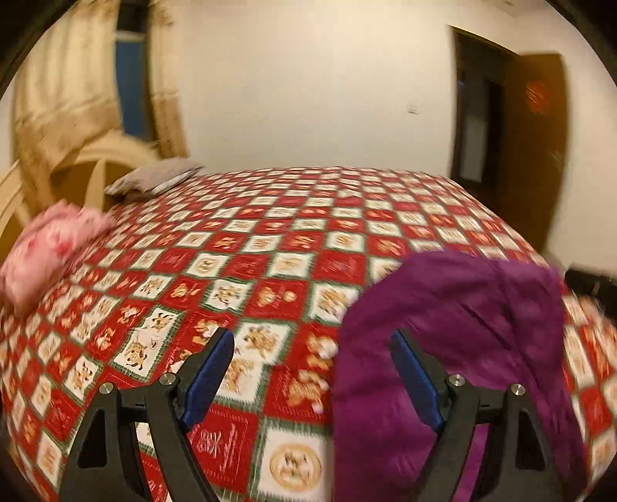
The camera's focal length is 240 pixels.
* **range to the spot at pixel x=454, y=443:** 4.3 cm.
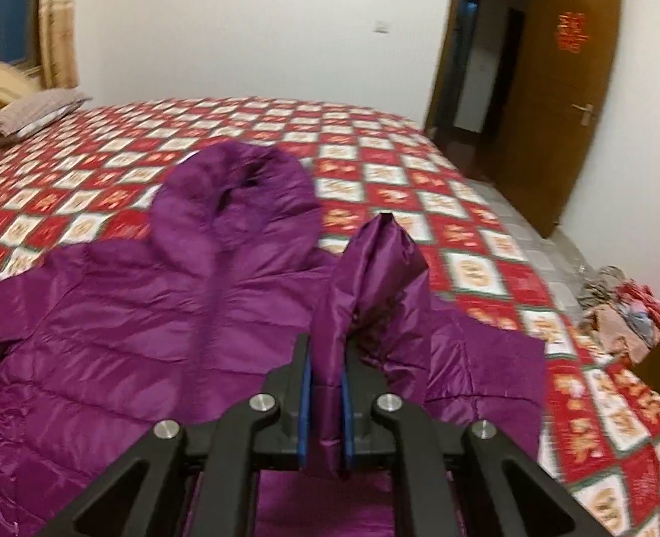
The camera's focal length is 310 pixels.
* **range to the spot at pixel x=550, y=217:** 172.7 cm.
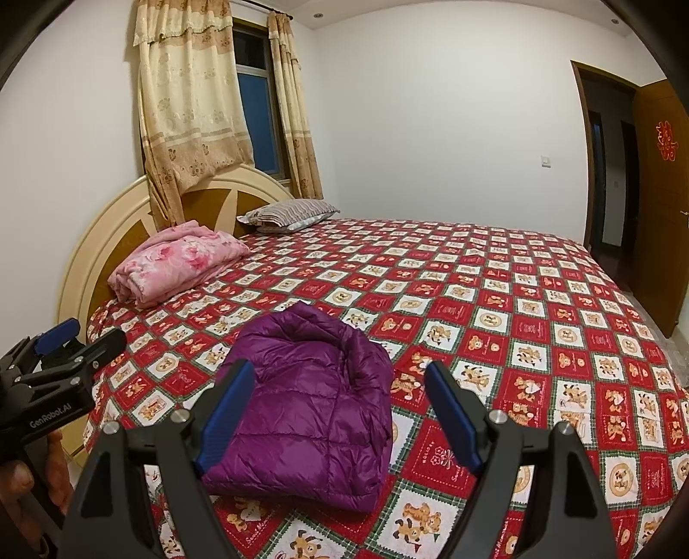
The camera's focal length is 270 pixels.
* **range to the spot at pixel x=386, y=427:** 26.0 cm.
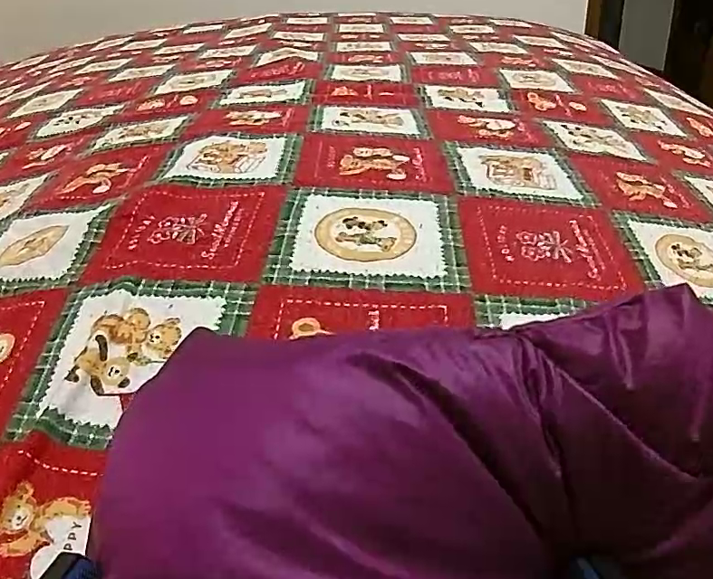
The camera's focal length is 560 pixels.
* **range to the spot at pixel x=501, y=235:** 29.3 cm.
